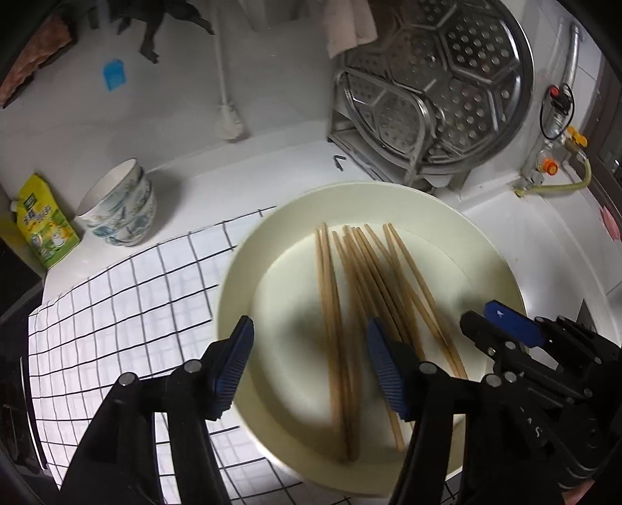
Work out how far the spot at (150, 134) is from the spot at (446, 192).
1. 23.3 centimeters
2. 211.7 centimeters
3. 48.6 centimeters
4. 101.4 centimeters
3

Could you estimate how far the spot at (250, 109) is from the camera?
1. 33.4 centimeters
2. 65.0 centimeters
1

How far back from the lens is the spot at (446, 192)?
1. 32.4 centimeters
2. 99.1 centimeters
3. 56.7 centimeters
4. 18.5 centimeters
1

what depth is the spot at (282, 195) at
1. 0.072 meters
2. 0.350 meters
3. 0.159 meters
2

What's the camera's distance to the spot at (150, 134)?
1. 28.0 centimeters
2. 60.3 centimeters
1

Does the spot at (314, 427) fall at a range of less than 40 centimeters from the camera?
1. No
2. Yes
2

